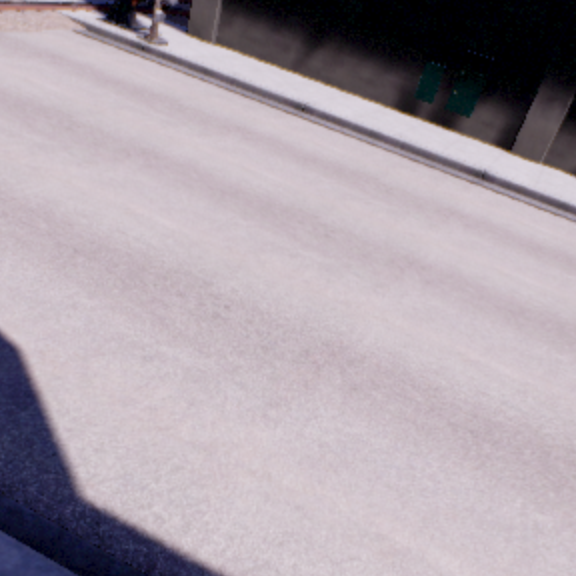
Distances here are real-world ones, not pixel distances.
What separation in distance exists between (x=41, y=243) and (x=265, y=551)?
196 inches

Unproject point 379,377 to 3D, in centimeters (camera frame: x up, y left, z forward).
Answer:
(-101, -101, 705)

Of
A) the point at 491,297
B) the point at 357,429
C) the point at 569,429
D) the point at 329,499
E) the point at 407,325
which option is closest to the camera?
the point at 329,499

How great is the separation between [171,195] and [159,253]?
2189 millimetres

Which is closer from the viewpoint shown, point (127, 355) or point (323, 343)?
point (127, 355)

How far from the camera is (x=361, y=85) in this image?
21.4 metres

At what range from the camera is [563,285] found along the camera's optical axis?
11.6 m

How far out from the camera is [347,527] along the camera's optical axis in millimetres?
4804

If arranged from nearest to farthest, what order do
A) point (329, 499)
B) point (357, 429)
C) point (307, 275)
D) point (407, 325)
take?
point (329, 499) → point (357, 429) → point (407, 325) → point (307, 275)

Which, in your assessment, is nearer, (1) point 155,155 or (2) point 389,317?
(2) point 389,317

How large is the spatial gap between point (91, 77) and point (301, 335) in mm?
10705

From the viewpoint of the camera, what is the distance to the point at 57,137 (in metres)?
11.3

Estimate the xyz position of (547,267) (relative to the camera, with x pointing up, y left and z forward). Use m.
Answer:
(0.29, -4.80, 12.30)

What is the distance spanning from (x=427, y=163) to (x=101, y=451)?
13.7 m

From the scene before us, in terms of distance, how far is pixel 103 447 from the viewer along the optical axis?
4903mm

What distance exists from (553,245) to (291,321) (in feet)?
26.9

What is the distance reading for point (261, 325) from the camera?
739 centimetres

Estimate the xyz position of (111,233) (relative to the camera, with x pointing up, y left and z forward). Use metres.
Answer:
(0.65, 2.29, 8.52)

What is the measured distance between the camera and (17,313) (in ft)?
20.6

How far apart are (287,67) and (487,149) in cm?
689

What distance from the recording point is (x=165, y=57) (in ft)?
63.3

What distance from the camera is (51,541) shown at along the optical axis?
389 cm
